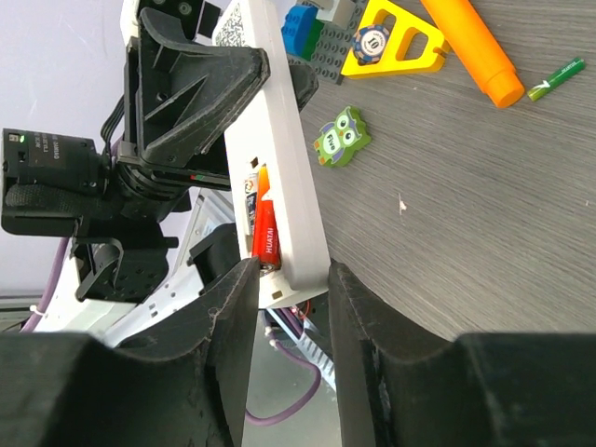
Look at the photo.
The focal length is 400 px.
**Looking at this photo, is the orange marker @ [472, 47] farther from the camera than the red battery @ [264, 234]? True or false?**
true

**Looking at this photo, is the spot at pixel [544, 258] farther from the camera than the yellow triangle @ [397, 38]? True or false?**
false

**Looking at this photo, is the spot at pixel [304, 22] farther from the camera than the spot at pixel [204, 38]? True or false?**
true

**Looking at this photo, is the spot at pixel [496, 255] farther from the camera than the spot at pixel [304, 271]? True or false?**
true

